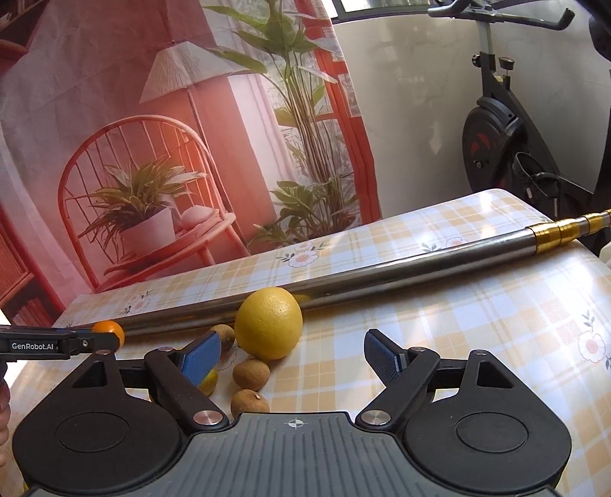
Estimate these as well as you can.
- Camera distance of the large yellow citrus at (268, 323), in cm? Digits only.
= 21.2
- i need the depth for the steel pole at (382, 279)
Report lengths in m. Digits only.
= 0.243
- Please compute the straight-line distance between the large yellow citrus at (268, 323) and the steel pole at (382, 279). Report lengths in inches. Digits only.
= 4.2
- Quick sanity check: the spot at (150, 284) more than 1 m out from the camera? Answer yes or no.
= No
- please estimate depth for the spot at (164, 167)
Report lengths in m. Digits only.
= 0.590
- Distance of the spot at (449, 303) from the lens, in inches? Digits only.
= 8.5
